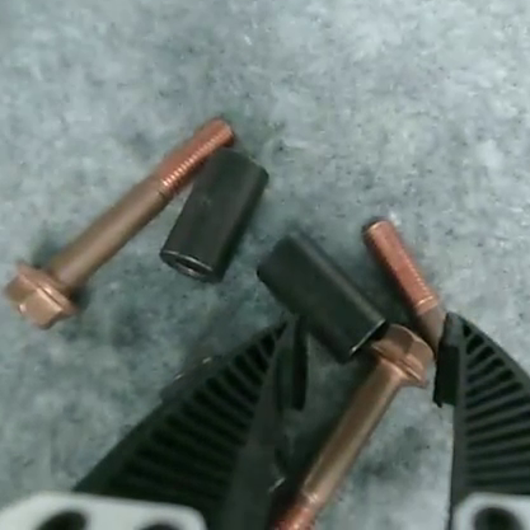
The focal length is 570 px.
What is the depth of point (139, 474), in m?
0.080
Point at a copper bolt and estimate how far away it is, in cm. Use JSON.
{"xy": [356, 422], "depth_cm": 13.8}
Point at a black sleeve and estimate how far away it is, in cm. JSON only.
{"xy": [319, 298], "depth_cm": 14.2}
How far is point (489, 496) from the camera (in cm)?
7.8
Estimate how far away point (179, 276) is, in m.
0.155
